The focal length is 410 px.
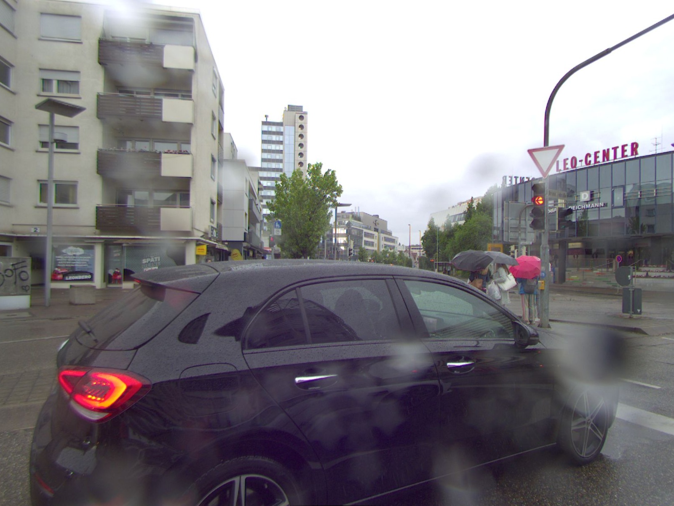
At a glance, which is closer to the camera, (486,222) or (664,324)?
(664,324)

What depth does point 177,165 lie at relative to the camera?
71.6 feet

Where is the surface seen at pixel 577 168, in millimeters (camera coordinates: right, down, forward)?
(5575, -1882, 9601)

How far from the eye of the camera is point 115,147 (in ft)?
70.3

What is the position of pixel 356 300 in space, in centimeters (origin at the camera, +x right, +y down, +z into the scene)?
(15, 35, 318)

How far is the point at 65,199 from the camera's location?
21515mm

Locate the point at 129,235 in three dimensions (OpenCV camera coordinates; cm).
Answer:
(-1075, -86, 2157)

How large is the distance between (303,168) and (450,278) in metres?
30.7

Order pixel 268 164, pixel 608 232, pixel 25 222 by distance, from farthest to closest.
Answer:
pixel 608 232
pixel 25 222
pixel 268 164

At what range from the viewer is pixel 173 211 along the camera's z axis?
21.8 metres

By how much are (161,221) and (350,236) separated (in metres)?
13.1

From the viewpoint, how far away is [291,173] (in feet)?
109

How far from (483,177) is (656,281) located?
37281mm

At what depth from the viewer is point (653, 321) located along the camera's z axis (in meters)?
10.2

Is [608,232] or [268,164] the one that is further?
[608,232]

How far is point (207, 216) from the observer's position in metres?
26.6

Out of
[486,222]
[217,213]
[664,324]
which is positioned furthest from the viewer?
[486,222]

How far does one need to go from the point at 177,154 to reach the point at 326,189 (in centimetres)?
1184

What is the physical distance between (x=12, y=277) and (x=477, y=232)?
6430 centimetres

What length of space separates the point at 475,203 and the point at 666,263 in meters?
38.9

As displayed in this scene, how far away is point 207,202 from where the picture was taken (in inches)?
1046

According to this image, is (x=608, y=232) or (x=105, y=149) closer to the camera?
(x=105, y=149)

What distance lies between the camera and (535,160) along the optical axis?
33.0 feet
